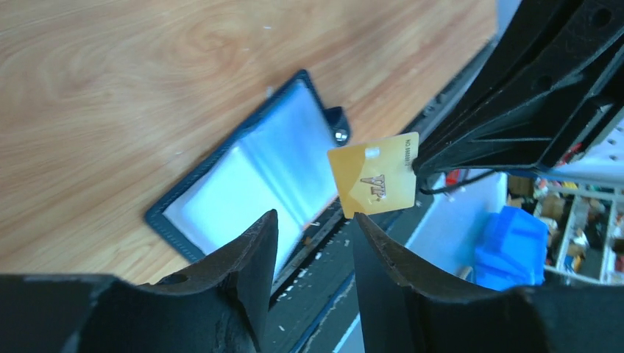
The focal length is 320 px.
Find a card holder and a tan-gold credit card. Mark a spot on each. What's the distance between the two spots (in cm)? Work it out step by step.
Card holder: at (265, 172), depth ~ 22.4 cm
Tan-gold credit card: at (371, 165), depth ~ 19.9 cm
Gap in the image plane ~ 7.0 cm
Depth gap = 22.4 - 19.9 = 2.5 cm
Total distance = sqrt(gap in the image plane**2 + depth gap**2) = sqrt(7.0**2 + 2.5**2) = 7.4 cm
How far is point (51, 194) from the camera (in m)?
0.15
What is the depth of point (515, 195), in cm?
486.4
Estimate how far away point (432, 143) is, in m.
0.20
